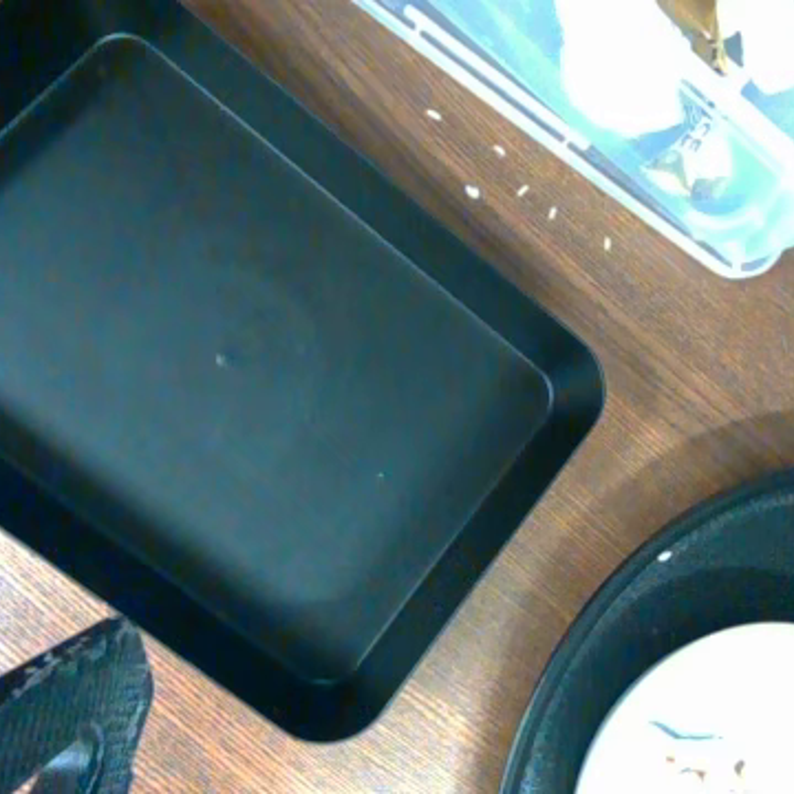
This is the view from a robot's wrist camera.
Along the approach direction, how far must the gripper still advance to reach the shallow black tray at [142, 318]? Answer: Close to 21.0 centimeters.
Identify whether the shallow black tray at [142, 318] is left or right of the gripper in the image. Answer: That's left.
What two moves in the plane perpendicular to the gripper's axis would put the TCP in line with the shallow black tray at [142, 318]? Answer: Move the gripper 14.9 centimeters left and 2.8 centimeters down.
